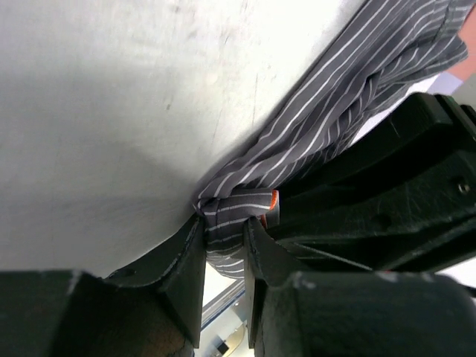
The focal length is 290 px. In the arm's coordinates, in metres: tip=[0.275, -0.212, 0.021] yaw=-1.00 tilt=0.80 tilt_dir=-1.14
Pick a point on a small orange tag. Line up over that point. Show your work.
Small orange tag: at (274, 199)
Where the gripper would land: (211, 202)
Error right in the picture ≈ 0.020 m
Error up in the picture ≈ 0.010 m
Picture right, in the arm's axes = (cos(yaw), sin(yaw)) = (cos(-1.00), sin(-1.00)) = (0.540, -0.841)
Picture up, in the arm's axes = (-sin(yaw), cos(yaw)) = (0.841, 0.540)
Move = error right × picture right + error up × picture up = 0.020 × (0.540, -0.841) + 0.010 × (0.841, 0.540) = (0.019, -0.011) m
Goal = tip + move = (0.275, -0.212) + (0.019, -0.011) = (0.294, -0.223) m
Distance to move = √(0.019² + (-0.011)²) = 0.022 m
Lined up to begin with (within 0.02 m)? 0.022 ≥ 0.02, so no
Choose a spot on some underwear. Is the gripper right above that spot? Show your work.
Underwear: at (357, 81)
Where the gripper would land: (211, 202)
Error right in the picture ≈ 0.091 m
Error up in the picture ≈ 0.034 m
Picture right, in the arm's axes = (cos(yaw), sin(yaw)) = (cos(-1.00), sin(-1.00)) = (0.540, -0.841)
Picture up, in the arm's axes = (-sin(yaw), cos(yaw)) = (0.841, 0.540)
Move = error right × picture right + error up × picture up = 0.091 × (0.540, -0.841) + 0.034 × (0.841, 0.540) = (0.078, -0.058) m
Goal = tip + move = (0.275, -0.212) + (0.078, -0.058) = (0.353, -0.270) m
Distance to move = √(0.078² + (-0.058)²) = 0.097 m
Lined up (within 0.02 m)? 0.097 ≥ 0.02, so no
